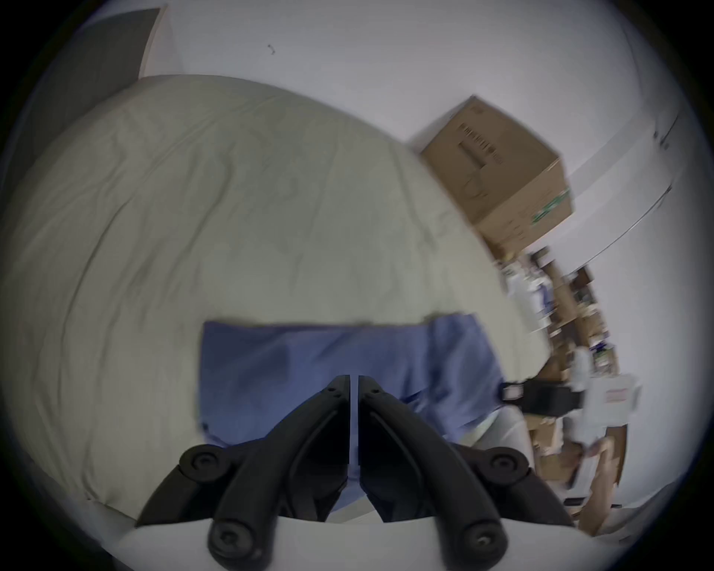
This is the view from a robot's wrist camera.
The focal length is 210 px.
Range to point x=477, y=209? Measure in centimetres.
The camera is 73.3 cm from point x=477, y=209.
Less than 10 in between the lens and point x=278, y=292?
Yes
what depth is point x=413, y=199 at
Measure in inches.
Somewhere near 20.9 in.
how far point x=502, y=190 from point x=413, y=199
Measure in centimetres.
About 43.8 cm apart.
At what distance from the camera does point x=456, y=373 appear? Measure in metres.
Roughly 0.260 m.
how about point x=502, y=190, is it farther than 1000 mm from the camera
No
